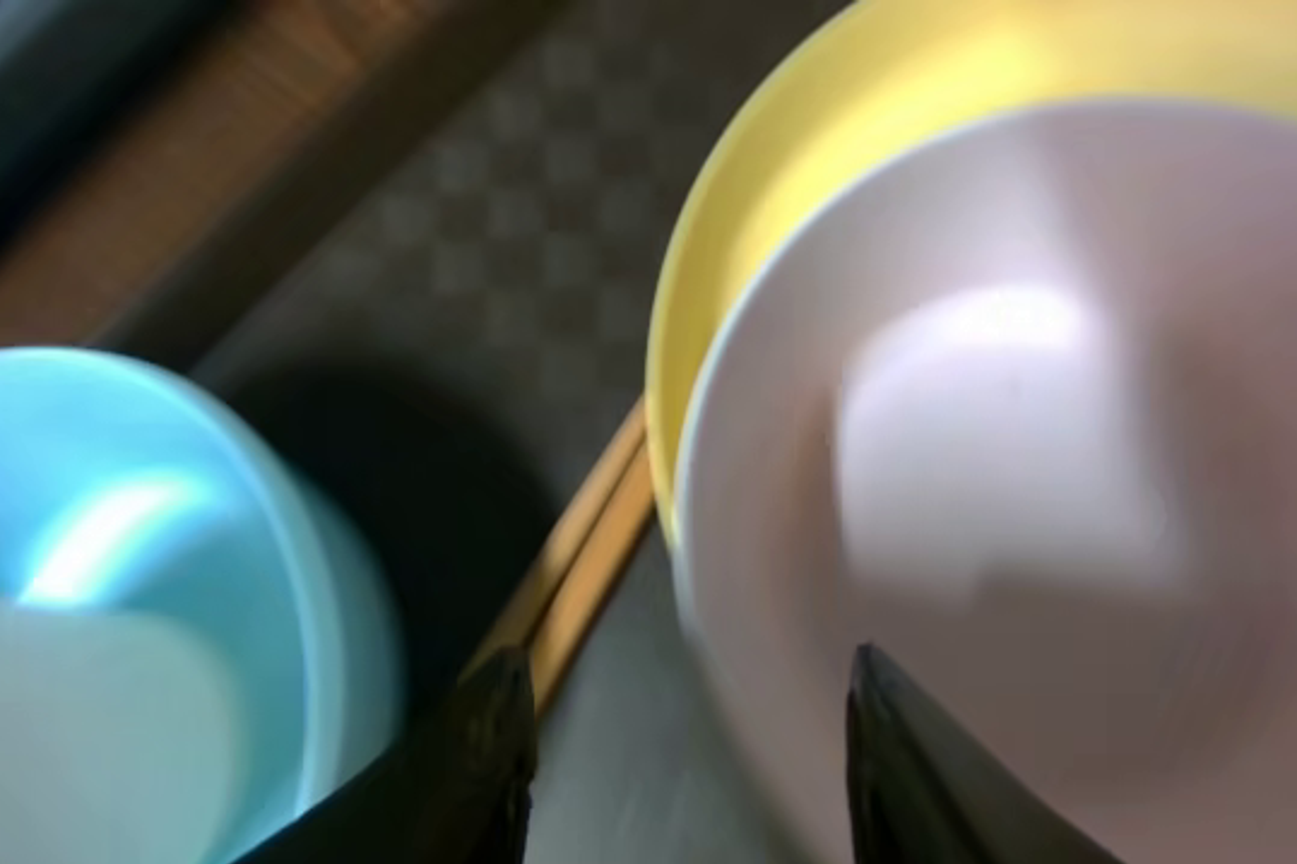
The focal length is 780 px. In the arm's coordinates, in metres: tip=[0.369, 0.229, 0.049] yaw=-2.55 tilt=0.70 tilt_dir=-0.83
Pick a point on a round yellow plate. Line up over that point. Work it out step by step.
Round yellow plate: pixel (915, 63)
Where the gripper would land: (717, 689)
Offset right in the image ≈ 0.042 m
Offset up in the image ≈ 0.124 m
Image right, in the arm's axes = (cos(yaw), sin(yaw)) = (cos(-2.55), sin(-2.55)) = (-0.830, -0.558)
Image up, in the arm's axes = (-sin(yaw), cos(yaw)) = (0.558, -0.830)
Move = offset right · image right + offset up · image up = 0.042 · (-0.830, -0.558) + 0.124 · (0.558, -0.830) = (0.034, -0.126) m
Goal = tip + move = (0.369, 0.229) + (0.034, -0.126) = (0.403, 0.103) m
Distance to move = √(0.034² + (-0.126)²) = 0.131 m
Lined up already (within 0.02 m)? 0.131 ≥ 0.02, so no
